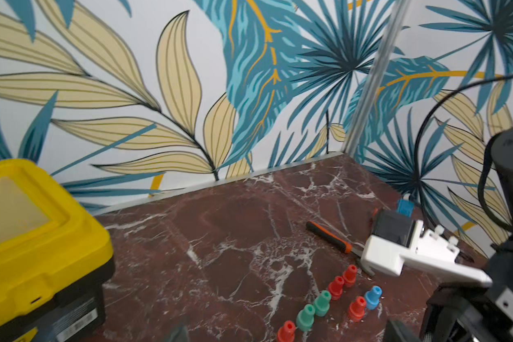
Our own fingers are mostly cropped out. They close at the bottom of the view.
### What lateral offset do the fingertips have to make up to be aligned with the yellow toolbox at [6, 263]?
left: 23.7 centimetres

### what depth is the yellow toolbox at
23.1 centimetres

